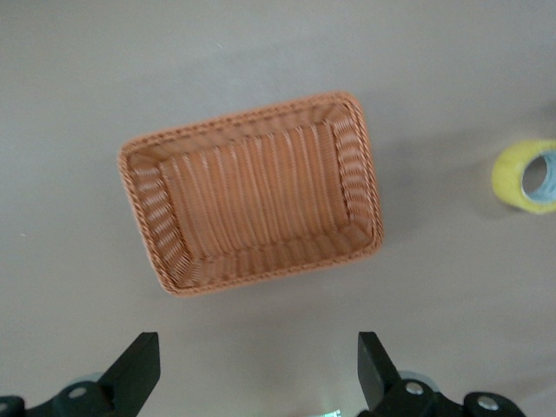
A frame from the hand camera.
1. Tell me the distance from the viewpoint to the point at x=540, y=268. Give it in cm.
58.1 cm
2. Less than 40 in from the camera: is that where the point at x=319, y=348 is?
yes
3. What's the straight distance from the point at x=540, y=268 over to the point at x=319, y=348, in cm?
41.2 cm
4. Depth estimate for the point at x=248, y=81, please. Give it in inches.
19.5 in
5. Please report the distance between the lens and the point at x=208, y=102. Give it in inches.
19.7 in
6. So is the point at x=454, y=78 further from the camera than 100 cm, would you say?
no
